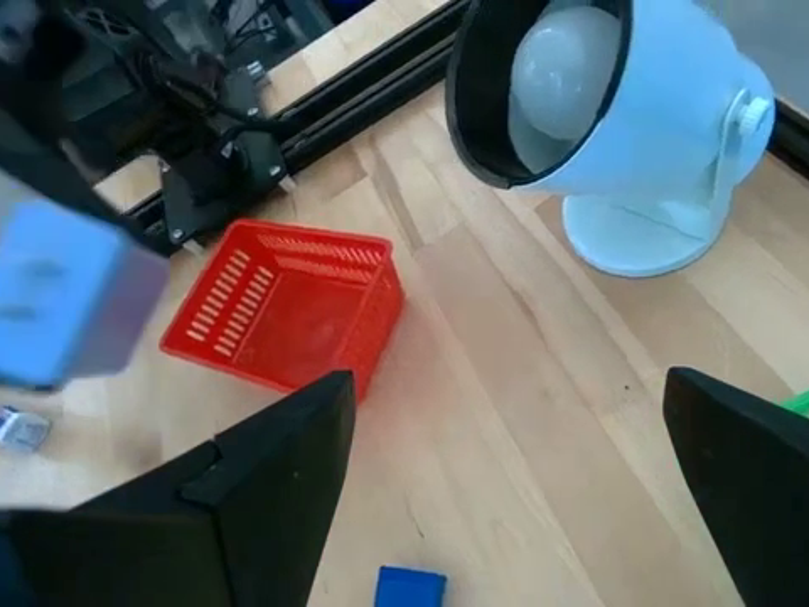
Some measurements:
1. Suppose the blue block @ x=423, y=582 doesn't move. Would the red basket @ x=289, y=312 have to travel farther from the camera or closer to the camera to reach it?
closer
2. If the gripper wants to steer clear of the blue block @ x=423, y=582, which way should it move laterally?
right
3. Toward the blue block @ x=423, y=582: must the red basket @ x=289, y=312 shift left or right in the frame?
right
4. To move away from the blue block @ x=423, y=582, should the gripper go up or down in the image?
up
